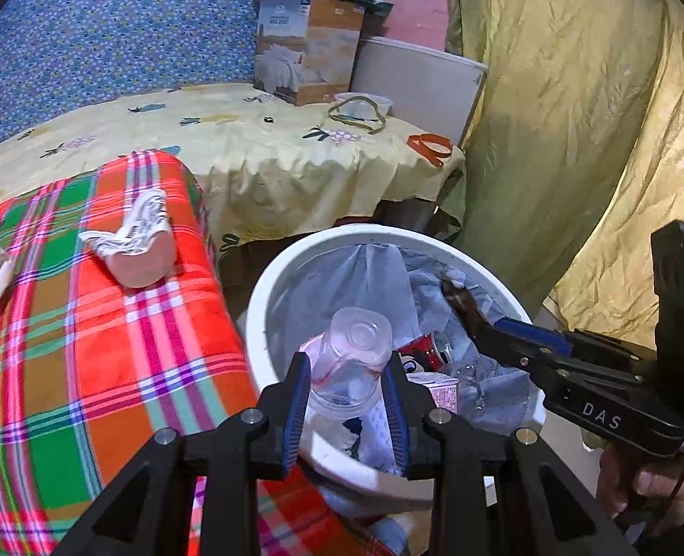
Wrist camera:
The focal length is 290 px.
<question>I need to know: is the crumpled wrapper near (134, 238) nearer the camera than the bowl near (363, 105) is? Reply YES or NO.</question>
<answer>YES</answer>
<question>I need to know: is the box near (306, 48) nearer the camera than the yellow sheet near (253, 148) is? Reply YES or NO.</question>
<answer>NO</answer>
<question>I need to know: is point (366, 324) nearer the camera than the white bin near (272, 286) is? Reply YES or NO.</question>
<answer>YES</answer>
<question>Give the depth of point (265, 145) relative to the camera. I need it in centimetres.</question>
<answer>~57.7 cm</answer>
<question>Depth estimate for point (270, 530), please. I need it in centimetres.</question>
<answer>~9.4 cm</answer>
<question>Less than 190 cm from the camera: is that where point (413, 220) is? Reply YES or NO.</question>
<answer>YES</answer>
